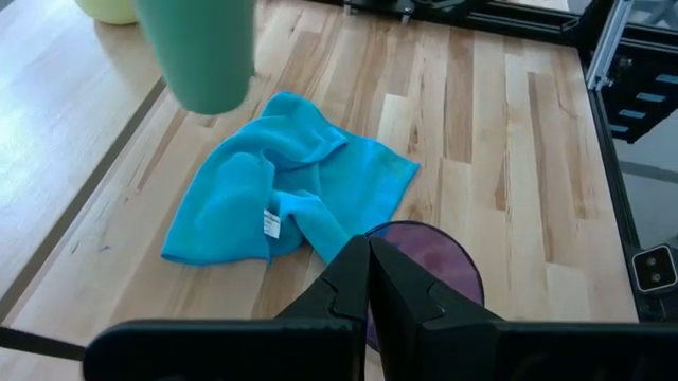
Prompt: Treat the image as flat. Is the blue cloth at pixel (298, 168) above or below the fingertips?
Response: Above

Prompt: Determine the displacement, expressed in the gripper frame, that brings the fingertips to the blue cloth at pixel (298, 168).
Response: Left by 6.3 centimetres, then down by 5.9 centimetres, then forward by 30.4 centimetres

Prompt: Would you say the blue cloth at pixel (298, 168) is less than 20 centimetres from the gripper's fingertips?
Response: Nope

